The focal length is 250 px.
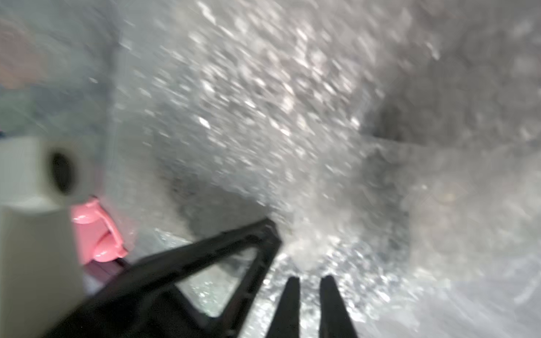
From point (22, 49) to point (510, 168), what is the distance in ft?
1.11

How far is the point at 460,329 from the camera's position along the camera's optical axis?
120 mm

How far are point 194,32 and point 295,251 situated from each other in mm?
130

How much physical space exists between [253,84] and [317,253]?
98mm

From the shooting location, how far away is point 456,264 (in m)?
0.10

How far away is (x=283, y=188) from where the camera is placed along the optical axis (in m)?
0.14

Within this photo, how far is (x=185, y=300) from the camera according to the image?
126 mm

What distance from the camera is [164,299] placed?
12.0 cm

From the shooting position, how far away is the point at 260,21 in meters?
0.10

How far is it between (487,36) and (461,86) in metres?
0.01

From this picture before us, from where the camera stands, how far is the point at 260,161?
0.457 feet

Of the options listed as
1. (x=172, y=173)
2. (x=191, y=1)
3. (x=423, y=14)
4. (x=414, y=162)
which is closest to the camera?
(x=423, y=14)

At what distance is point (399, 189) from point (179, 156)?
0.464 feet

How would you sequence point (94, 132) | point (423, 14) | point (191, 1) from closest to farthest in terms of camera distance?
point (423, 14) → point (191, 1) → point (94, 132)

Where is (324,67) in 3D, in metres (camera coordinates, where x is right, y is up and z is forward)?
(0.023, 0.039, 0.097)

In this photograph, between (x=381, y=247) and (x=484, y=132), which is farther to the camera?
(x=381, y=247)

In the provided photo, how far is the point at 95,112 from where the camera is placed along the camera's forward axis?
0.687ft

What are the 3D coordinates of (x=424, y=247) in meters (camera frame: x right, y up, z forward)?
(0.072, -0.034, 0.110)

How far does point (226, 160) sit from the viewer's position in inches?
6.05

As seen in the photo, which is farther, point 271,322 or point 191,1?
point 191,1

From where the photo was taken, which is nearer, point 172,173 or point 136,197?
point 172,173

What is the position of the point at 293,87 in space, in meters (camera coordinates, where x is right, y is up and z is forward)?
(0.011, 0.034, 0.108)

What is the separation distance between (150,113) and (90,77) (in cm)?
6.1
